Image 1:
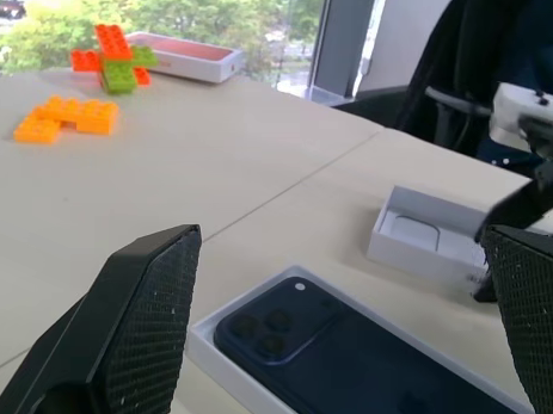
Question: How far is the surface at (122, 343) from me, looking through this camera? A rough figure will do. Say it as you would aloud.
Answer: Seven centimetres

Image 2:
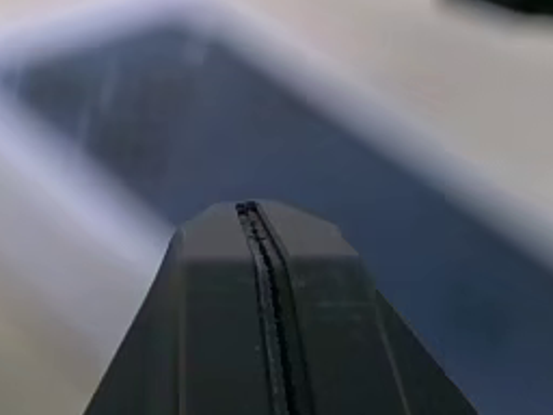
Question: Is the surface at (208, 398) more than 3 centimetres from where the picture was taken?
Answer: Yes

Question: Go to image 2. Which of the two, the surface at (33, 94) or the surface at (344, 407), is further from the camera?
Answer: The surface at (33, 94)

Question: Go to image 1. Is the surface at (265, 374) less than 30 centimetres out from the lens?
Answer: Yes

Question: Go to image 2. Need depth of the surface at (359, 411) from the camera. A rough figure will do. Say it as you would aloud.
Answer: Six centimetres

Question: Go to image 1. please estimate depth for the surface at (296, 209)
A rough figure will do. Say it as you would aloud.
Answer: Forty-one centimetres

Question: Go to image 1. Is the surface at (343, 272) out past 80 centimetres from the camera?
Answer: No

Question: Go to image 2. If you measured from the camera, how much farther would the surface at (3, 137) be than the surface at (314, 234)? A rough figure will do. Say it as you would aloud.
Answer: Eight centimetres

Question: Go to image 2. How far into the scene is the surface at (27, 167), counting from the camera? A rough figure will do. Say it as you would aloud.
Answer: Sixteen centimetres

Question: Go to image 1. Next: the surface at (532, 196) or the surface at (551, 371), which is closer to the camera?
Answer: The surface at (551, 371)

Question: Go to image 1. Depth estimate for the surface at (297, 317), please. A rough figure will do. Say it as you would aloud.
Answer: Twenty-seven centimetres

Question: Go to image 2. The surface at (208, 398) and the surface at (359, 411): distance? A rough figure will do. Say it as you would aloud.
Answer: One centimetre

